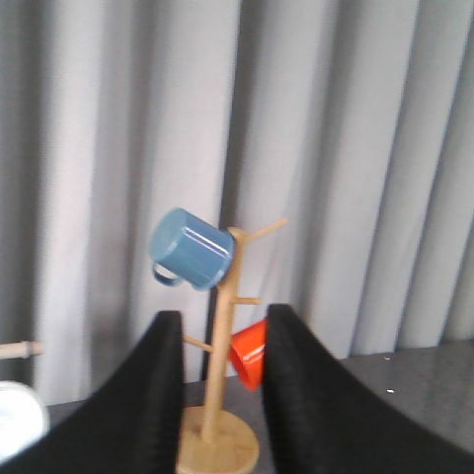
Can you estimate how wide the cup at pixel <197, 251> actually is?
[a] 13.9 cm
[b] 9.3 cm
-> b
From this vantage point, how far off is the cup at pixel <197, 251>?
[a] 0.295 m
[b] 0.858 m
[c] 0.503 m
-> c
